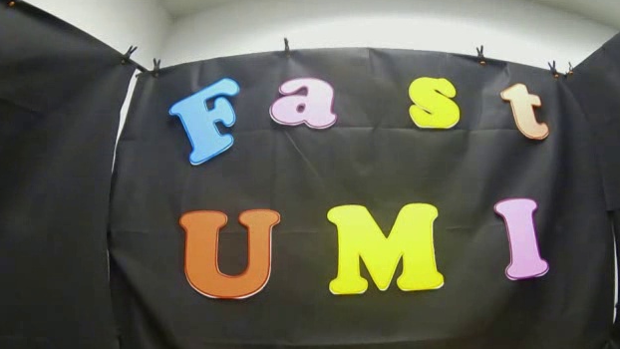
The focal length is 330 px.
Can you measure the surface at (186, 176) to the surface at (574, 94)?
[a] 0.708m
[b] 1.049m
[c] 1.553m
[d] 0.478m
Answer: [c]
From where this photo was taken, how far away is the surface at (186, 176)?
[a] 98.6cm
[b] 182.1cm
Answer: [a]
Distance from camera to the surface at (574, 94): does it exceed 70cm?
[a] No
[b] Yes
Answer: [b]
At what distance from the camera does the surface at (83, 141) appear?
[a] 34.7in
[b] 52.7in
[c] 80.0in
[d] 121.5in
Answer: [a]
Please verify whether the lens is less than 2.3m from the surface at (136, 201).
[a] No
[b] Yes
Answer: [b]
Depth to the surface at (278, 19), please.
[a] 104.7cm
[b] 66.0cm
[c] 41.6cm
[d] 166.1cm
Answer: [d]
